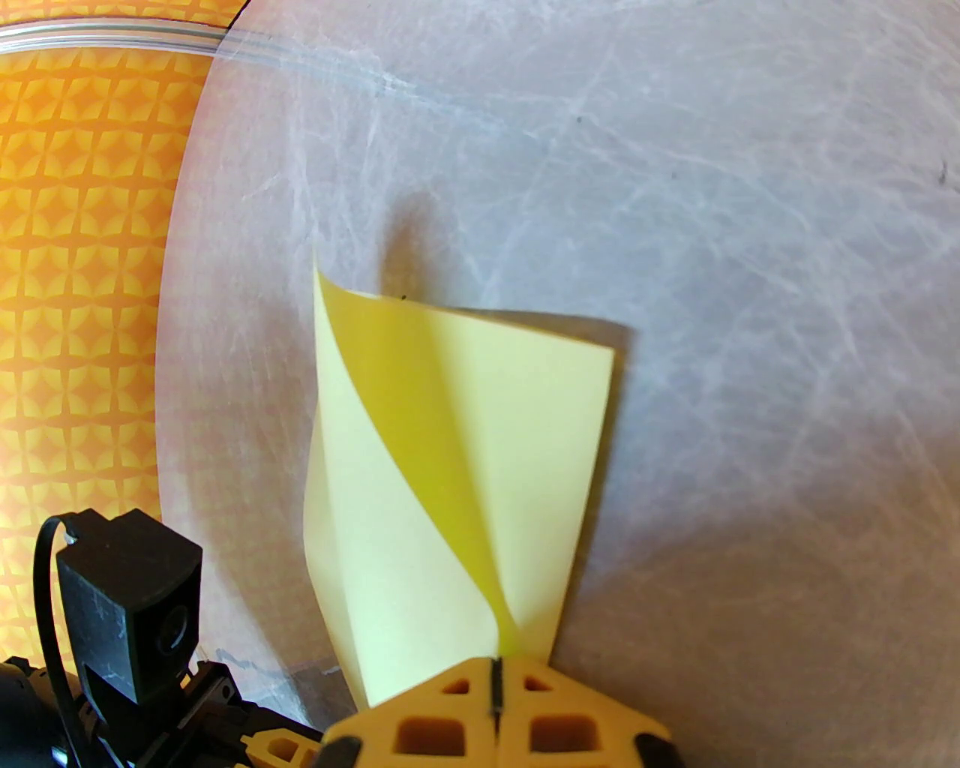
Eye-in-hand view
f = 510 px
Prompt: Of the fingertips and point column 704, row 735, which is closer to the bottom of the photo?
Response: point column 704, row 735

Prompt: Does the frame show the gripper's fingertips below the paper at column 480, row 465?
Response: yes

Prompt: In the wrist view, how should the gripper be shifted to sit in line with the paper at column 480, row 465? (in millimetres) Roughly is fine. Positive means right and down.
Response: (-4, -35)

